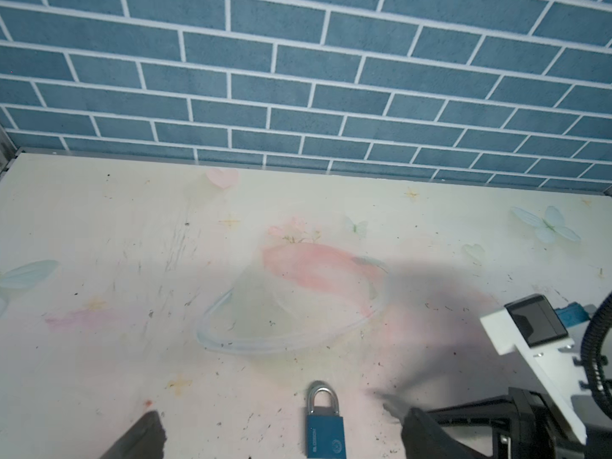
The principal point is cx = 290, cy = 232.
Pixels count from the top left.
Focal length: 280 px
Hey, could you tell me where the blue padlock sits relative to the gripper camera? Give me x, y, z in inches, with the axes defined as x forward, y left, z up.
(11.1, -1.7, -5.9)
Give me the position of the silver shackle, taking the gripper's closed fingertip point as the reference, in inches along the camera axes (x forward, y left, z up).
(8.5, -1.7, -3.2)
